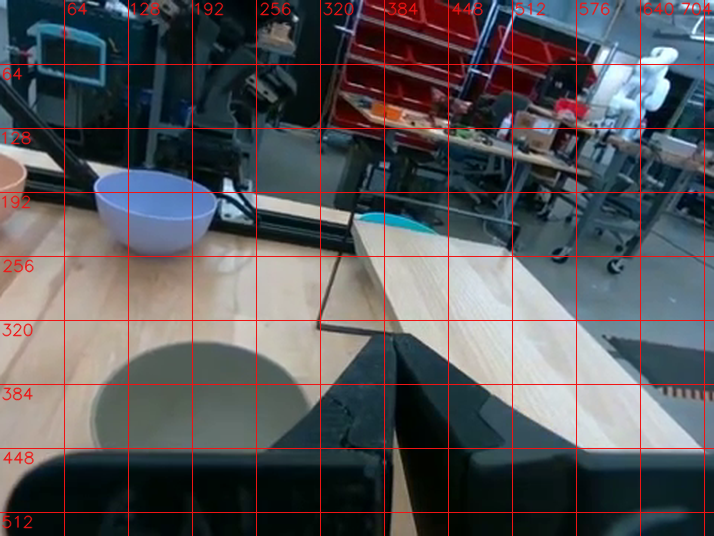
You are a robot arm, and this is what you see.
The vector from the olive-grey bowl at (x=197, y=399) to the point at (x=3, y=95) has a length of 46.9cm.
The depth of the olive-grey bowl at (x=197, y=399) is 38.6cm.
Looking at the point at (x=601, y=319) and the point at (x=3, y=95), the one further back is the point at (x=601, y=319).
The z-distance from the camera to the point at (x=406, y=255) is 47.5cm.
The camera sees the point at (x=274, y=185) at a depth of 310.2cm.
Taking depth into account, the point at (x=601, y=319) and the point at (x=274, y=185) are 221.3cm apart.
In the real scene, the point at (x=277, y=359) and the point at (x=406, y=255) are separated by 17.7cm, point to point.
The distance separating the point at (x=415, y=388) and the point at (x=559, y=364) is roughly 33.6cm.
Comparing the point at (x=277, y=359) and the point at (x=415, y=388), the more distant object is the point at (x=277, y=359).
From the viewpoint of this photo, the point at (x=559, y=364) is 37.9cm away.
